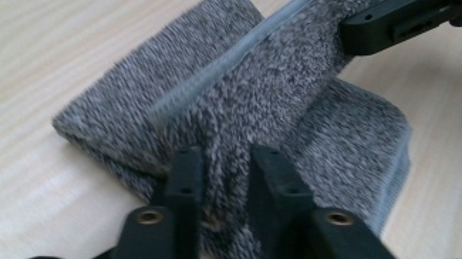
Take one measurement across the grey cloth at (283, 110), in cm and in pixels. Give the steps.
Physical span ≈ 15.1 cm
Endpoints: (173, 22), (394, 198)
Apparent span = √((394 - 173)² + (198 - 22)²) = 283 px
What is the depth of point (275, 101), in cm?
13.0
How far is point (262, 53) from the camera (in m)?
0.13
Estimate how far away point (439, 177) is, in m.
0.17
